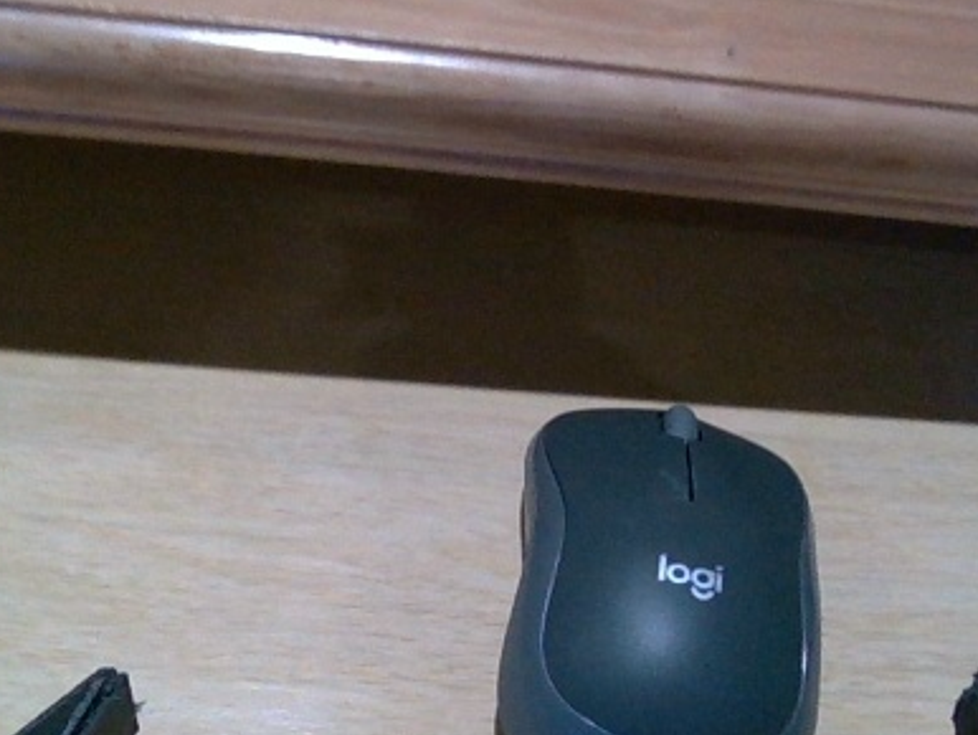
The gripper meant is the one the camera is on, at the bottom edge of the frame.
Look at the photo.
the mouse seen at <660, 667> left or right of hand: right
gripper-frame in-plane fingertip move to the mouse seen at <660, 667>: right by 2.5 cm, then down by 3.6 cm
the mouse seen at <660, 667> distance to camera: 16.1 cm
